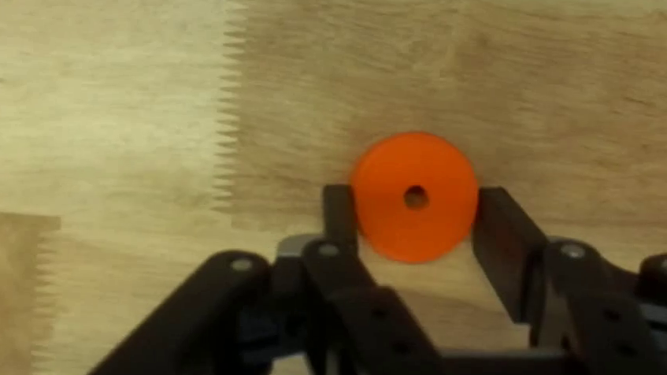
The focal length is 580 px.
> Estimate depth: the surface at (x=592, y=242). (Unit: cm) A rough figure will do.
About 18 cm.
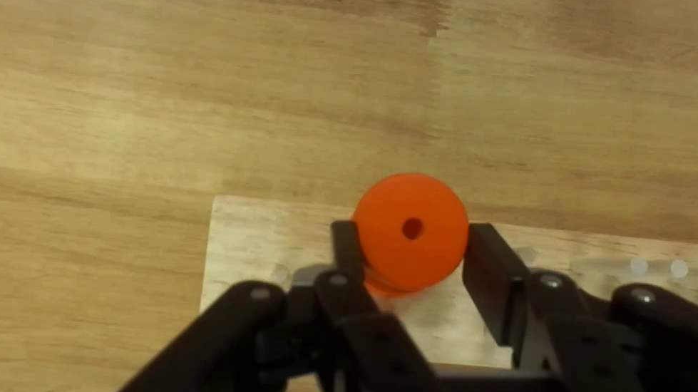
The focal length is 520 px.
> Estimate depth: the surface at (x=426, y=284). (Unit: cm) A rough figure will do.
About 16 cm.
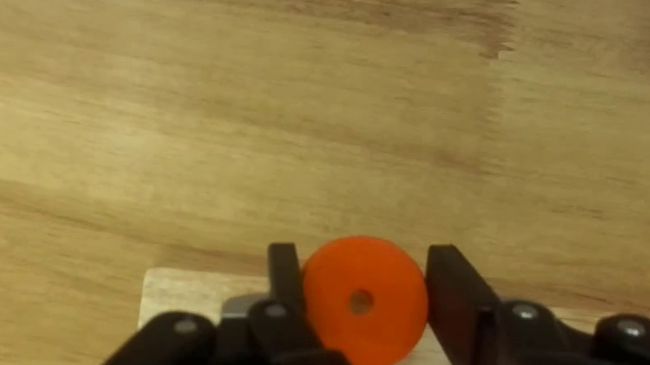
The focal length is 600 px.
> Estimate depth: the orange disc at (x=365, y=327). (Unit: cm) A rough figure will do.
About 17 cm.
